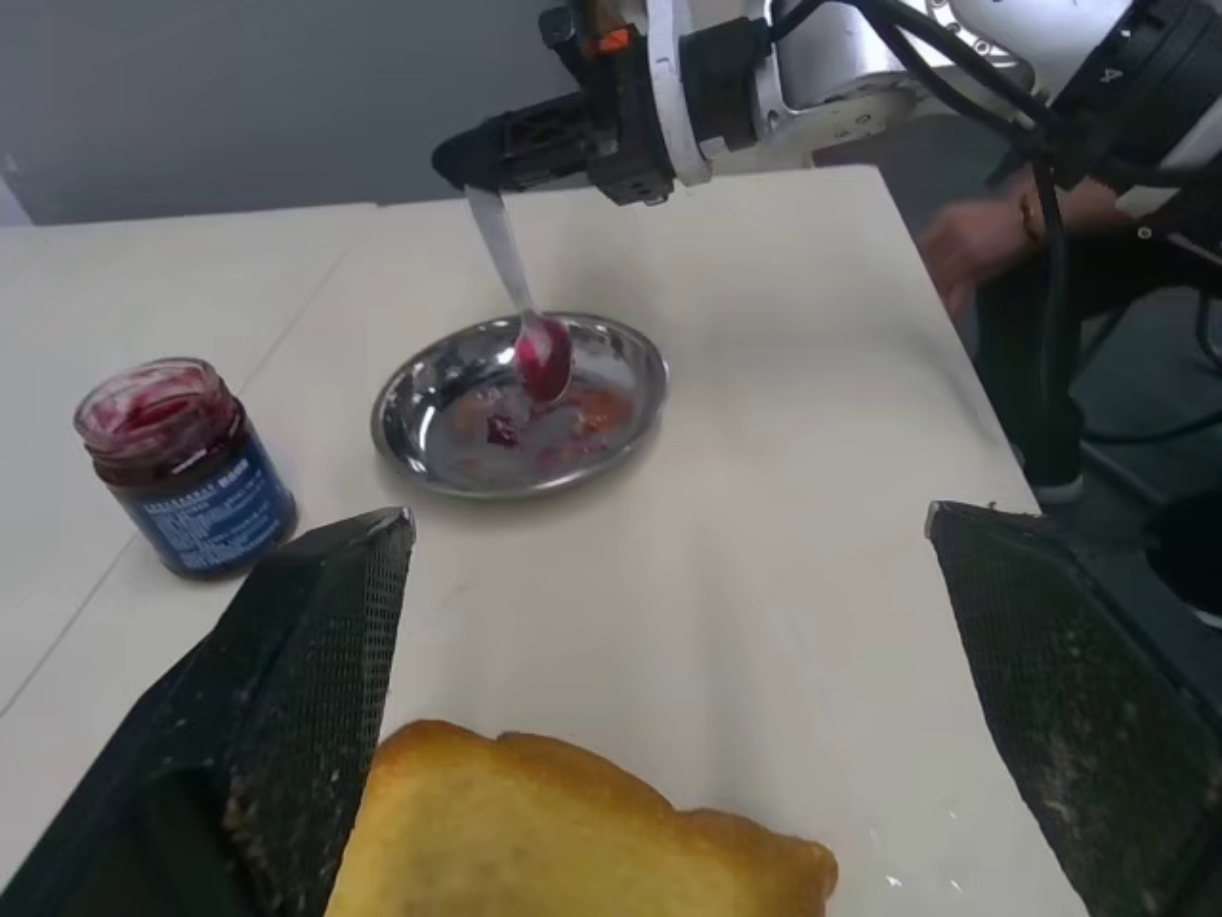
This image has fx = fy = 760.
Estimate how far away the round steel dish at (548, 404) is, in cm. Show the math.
Actual size ≈ 13.5 cm
Edge pixels: (373, 418), (664, 395)
Size in the image = √((664 − 373)² + (418 − 395)²) = 292 px
Distance = focal length × actual size ÷ size in the image = 760 × 13.5 ÷ 292 = 35.1 cm
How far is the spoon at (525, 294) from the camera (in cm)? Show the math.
Actual size ≈ 9.7 cm
Edge pixels: (496, 193), (557, 399)
Size in the image = √((557 − 496)² + (399 − 193)²) = 215 px
Distance = focal length × actual size ÷ size in the image = 760 × 9.7 ÷ 215 = 34.3 cm
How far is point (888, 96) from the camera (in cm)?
26.7
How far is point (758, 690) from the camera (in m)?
0.25
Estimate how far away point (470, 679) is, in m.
0.27
